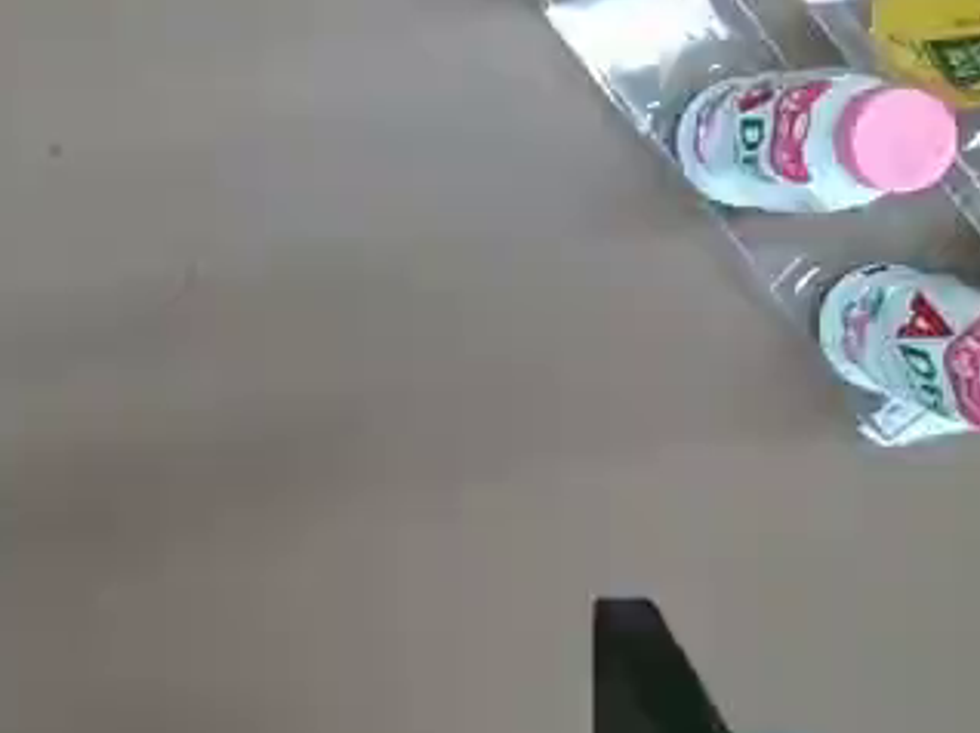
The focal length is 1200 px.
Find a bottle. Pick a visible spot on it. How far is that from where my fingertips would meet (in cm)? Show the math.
Where the fingertips would meet: pixel (253, 611), depth ≈ 15.6 cm
Bottle: pixel (802, 140), depth ≈ 46.7 cm
Forward = object depth − fingertip depth = 46.7 − 15.6 = 31.1 cm
Right of the fingertips ≈ 19.8 cm
Down from the fingertips ≈ -7.5 cm
Straight-line distance = √(forward² + right² + down²) = √(31.1² + 19.8² + (-7.5)²) = 37.6 cm
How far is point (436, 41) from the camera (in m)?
0.63
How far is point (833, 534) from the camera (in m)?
0.63
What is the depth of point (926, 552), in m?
0.63
